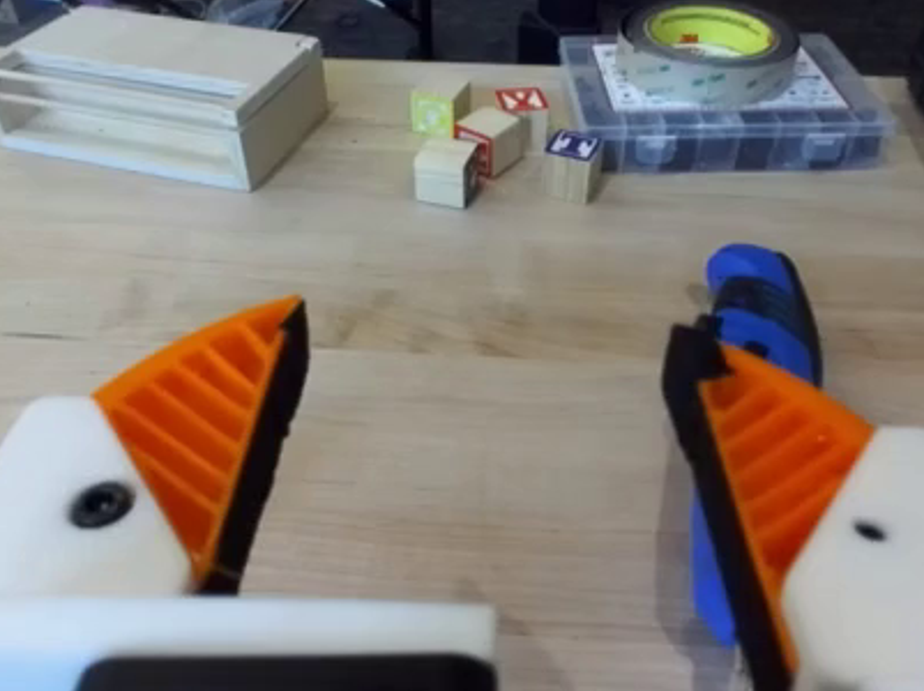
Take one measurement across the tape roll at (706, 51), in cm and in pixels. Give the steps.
Actual span ≈ 10.9 cm
Edge pixels: (618, 52), (796, 52)
Apparent span = 796 − 618 = 178 px
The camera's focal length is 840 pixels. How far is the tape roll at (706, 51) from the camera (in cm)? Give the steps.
Distance from the camera = focal length × actual span / apparent span = 840 × 10.9 / 178 = 51.4 cm
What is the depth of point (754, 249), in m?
0.409
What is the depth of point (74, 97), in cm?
53.5
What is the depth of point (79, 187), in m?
0.509
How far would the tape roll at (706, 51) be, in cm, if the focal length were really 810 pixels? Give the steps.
Distance from the camera = focal length × actual span / apparent span = 810 × 10.9 / 178 = 49.6 cm
